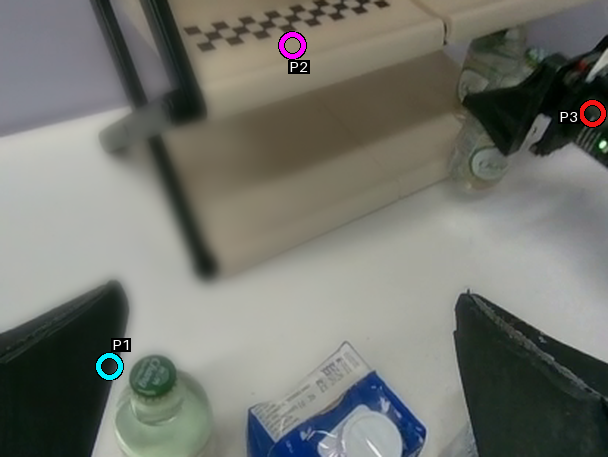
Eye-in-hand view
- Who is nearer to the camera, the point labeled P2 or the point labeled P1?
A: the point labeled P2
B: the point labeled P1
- B
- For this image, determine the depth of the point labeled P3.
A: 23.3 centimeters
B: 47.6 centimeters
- B
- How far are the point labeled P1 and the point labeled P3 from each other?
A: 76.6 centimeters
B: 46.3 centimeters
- B
